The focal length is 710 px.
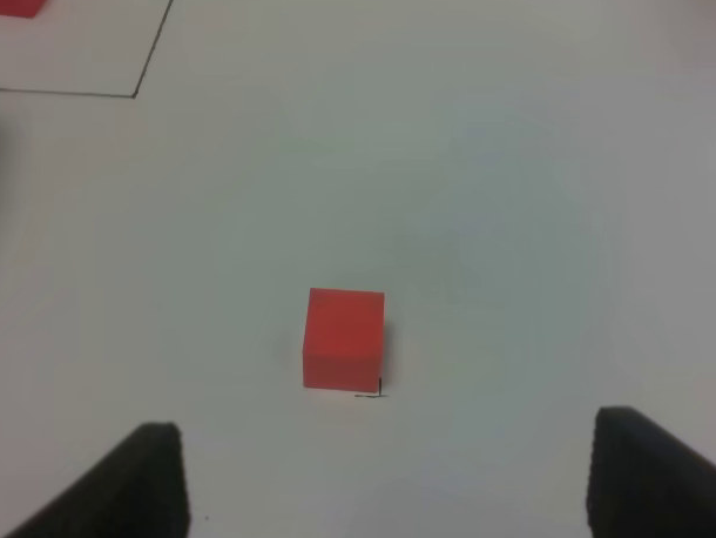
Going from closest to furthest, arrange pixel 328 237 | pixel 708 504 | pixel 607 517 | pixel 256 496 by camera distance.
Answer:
pixel 708 504 → pixel 607 517 → pixel 256 496 → pixel 328 237

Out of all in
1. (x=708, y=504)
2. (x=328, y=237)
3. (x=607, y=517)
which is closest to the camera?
(x=708, y=504)

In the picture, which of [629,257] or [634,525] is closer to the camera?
[634,525]

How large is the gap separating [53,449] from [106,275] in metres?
0.11

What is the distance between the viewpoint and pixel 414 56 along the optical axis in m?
0.56

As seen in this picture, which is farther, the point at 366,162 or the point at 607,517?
the point at 366,162

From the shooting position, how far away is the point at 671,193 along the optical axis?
492 mm

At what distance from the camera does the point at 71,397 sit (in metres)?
0.38

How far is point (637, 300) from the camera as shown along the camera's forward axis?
436mm

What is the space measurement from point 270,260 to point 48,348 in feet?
0.44

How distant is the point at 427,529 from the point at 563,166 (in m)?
0.27

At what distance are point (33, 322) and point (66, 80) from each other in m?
0.21

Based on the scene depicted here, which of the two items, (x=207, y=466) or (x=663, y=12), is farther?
(x=663, y=12)

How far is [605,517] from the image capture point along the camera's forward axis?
11.3 cm

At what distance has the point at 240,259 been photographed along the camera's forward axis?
1.437ft

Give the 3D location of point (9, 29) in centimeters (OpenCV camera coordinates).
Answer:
(-26.8, -18.4, 55.6)

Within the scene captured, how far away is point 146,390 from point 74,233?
0.401 feet

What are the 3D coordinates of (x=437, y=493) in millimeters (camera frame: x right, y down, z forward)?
(39, 112, 356)

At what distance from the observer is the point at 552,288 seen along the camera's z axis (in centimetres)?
43.8

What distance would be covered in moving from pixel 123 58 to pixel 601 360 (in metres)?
0.40

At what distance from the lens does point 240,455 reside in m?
0.36

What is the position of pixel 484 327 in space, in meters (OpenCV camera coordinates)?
(0.074, 0.034, 0.418)

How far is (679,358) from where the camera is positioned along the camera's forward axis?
1.353 feet
